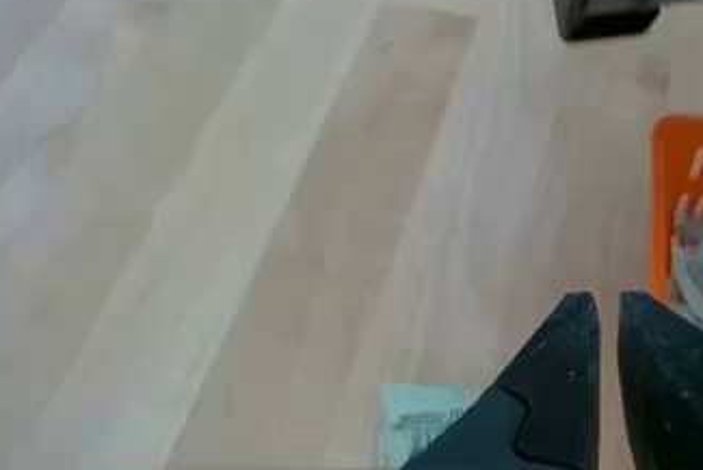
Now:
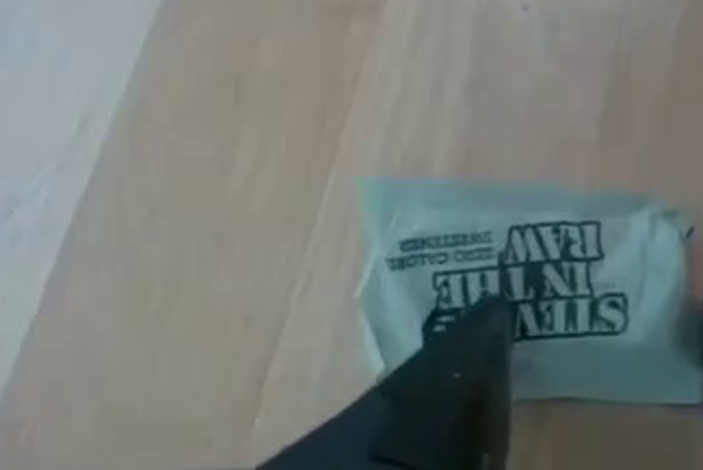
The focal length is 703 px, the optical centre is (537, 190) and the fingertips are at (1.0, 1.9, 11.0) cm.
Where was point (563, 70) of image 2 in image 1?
[476, 329]
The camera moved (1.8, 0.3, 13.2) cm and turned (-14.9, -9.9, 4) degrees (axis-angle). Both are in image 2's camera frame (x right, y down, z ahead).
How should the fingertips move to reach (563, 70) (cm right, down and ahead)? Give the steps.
Match in image 1: (476, 329)
Lens distortion: small
With the camera's turn undone = (476, 329) rotated by (14.9, 9.9, -4) degrees = (602, 144)
Shift in y = 144 - 70 = 74 px
Pixels from centre = 144 - 190 = -46 px
Depth = (focal length * move down - pixels from centre * move ahead) / shift = (703 * 0.3 - (-46) * 13.2) / 74 = (210.9 - (-607.2)) / 74 = 818.1 / 74 = 11.1 cm
Right of the camera = (x - centre x) * depth / focal length = (563 - 537) * 11.1 / 703 = 0.4 cm
Down from the camera = (y - centre y) * depth / focal length = (70 - 190) * 11.1 / 703 = -1.9 cm
Offset = (right, down, depth) - fingertips = (0.4, -1.9, 11.1) - (1.0, 1.9, 11.0) = (-0.6, -3.8, 0.1) cm
Between the fingers? no
